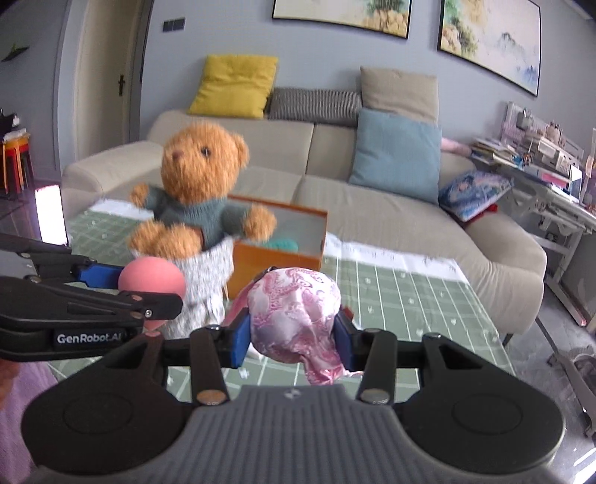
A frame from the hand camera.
Work out how far the spot at pixel column 258, row 396 is from the spot at pixel column 157, row 358. Report lengths in mm. A rough figure will do.
~40 mm
At what distance from the camera does the spot at pixel column 429, row 222 appear, in mm? A rough figure will do.
~952 mm
Distance of the spot at pixel column 308, row 99 from the lens, in mm? A rough figure will do.
~1314 mm
Give me the range from the camera to the spot at pixel column 157, row 358. Report lengths in mm. A rough figure will do.
~78 mm
